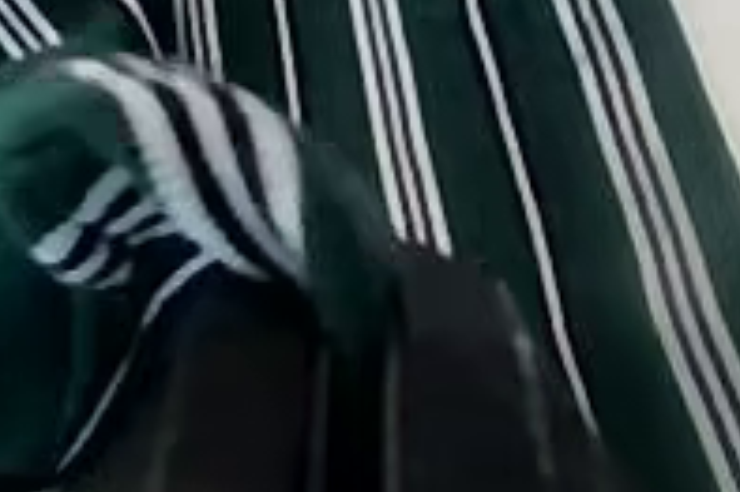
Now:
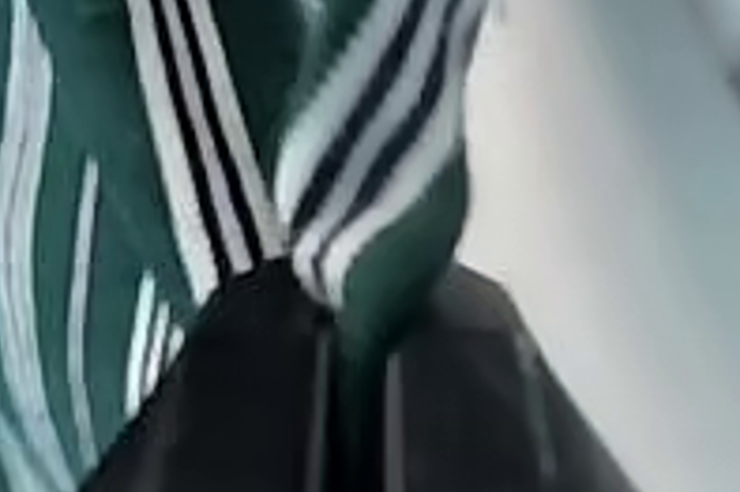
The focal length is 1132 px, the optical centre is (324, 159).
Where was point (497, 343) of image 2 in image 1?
on the gripper
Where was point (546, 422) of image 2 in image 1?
on the gripper
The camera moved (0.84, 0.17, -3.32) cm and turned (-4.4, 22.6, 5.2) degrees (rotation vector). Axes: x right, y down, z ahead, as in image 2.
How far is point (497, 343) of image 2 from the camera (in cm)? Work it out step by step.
In image 1: it moves with the camera, so can't triangulate
Depth by eye: about 6.9 cm
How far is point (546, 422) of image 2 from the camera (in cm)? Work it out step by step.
In image 1: it moves with the camera, so can't triangulate
Depth by eye: about 6.5 cm
